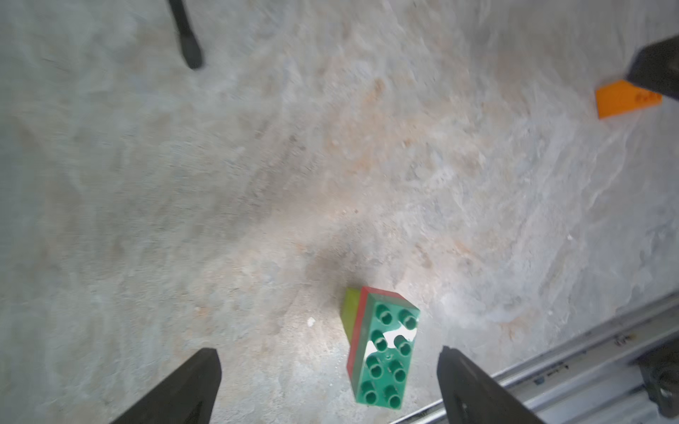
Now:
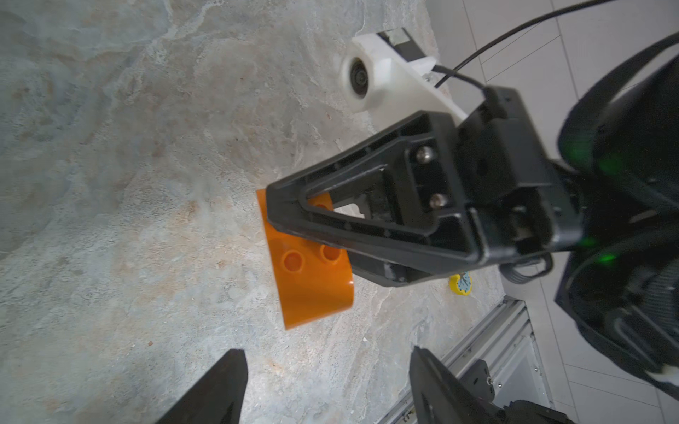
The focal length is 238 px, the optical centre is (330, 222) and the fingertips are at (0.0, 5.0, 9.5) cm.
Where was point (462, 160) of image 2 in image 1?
out of view
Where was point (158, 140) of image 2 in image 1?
[344, 20]
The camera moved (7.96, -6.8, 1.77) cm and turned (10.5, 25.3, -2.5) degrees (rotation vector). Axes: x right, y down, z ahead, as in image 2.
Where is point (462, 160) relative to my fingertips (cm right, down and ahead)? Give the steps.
Match in image 1: out of view, so can't triangulate
Depth ≈ 10.6 cm
Right of the camera ≈ 5.9 cm
Down from the camera ≈ -2.6 cm
From the fingertips = (right, down, depth) − fingertips = (5.9, -2.6, 10.6) − (0.0, 5.0, 9.5) = (5.9, -7.6, 1.1) cm
Would closing now pinch that exact spot? no
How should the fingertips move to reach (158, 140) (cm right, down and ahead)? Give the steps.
Match in image 1: (344, 20)
Lens distortion: small
Without the rotation = (344, 20) rotated by (-10.5, -25.3, 2.5) degrees = (247, 75)
Disparity in x = 247 − 158 = 89 px
Pixels from centre = 247 − 330 = -83 px
Depth = (focal length × move right − pixels from centre × move ahead) / disparity = (238 × 7.96 − (-83) × 1.77) / 89 = (1894.48 − (-146.91)) / 89 = 2041.39 / 89 = 22.9 cm
Right of the camera ≈ -16.6 cm
Down from the camera ≈ -7.5 cm
From the fingertips = (right, down, depth) − fingertips = (-16.6, -7.5, 22.9) − (0.0, 5.0, 9.5) = (-16.6, -12.5, 13.4) cm
Would closing now pinch that exact spot? no
